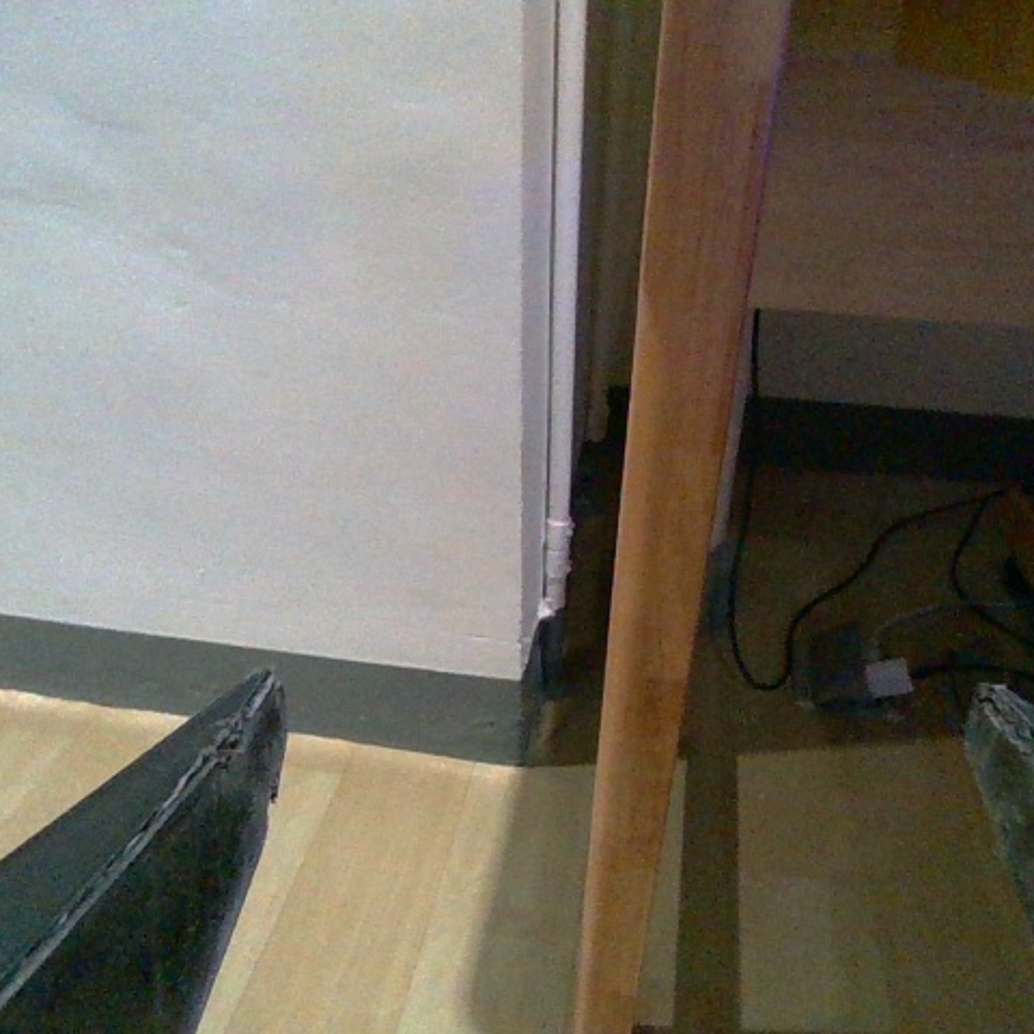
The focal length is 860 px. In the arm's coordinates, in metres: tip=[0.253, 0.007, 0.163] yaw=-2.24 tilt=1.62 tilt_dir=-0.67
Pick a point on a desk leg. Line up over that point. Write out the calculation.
Desk leg: at (673, 494)
Spot straight below the gripper: below the image
Gap right in the image ≈ 0.046 m
Gap up in the image ≈ 0.237 m
Image right, in the arm's axes = (cos(yaw), sin(yaw)) = (cos(-2.24), sin(-2.24)) = (-0.620, -0.784)
Image up, in the arm's axes = (-sin(yaw), cos(yaw)) = (0.784, -0.620)
Move = gap right * image right + gap up * image up = 0.046 * (-0.620, -0.784) + 0.237 * (0.784, -0.620) = (0.157, -0.183) m
New position = tip + move = (0.253, 0.007) + (0.157, -0.183) = (0.410, -0.176) m
Distance to move = sqrt(0.157^2 + (-0.183)^2) = 0.241 m
Lined up already (within 0.02 m)? 0.241 >= 0.02, so no
